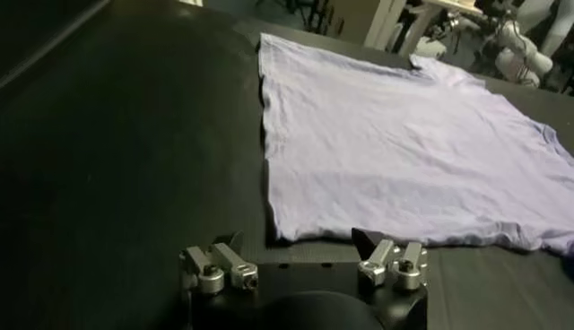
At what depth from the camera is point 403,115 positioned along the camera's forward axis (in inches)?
18.26

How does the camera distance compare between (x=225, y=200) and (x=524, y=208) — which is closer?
(x=225, y=200)

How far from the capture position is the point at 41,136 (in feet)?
0.873

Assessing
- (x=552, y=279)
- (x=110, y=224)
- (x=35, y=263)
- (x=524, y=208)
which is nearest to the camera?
(x=35, y=263)

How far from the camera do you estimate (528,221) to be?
0.352m

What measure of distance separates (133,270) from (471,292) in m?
0.286

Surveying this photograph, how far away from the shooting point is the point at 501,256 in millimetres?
306

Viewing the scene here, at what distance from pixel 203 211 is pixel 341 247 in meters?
0.126

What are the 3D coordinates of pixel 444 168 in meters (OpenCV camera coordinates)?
(0.208, 0.003, 0.389)

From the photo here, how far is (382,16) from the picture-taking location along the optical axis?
1.265 m

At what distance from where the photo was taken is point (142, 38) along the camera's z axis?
0.438m

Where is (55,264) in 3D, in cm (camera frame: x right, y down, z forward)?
(-15.6, 6.6, 19.6)

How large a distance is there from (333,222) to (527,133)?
1.615 ft

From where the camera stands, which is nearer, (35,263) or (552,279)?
(35,263)

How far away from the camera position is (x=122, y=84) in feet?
1.141

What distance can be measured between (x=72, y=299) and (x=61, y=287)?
0.012 meters

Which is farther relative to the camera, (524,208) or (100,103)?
(524,208)

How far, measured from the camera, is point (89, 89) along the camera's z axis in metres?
0.328

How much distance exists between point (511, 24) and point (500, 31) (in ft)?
0.221

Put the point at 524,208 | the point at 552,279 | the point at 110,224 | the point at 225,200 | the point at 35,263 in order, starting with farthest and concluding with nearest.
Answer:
the point at 524,208 → the point at 552,279 → the point at 225,200 → the point at 110,224 → the point at 35,263

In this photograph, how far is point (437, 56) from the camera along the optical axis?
2.813 meters

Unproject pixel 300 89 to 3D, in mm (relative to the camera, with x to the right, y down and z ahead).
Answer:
(20, -115, 440)

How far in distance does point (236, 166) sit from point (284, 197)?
6.0cm
